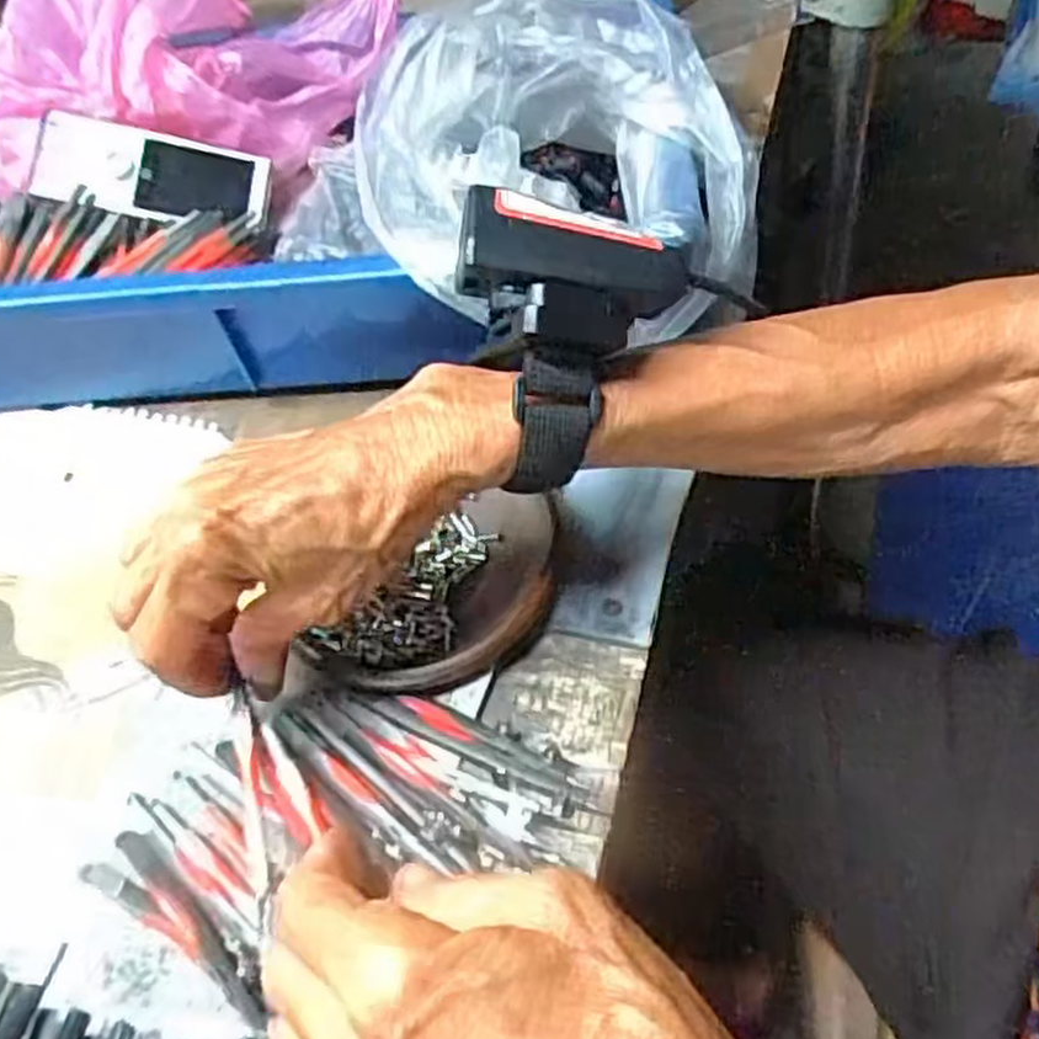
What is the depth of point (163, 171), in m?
0.515
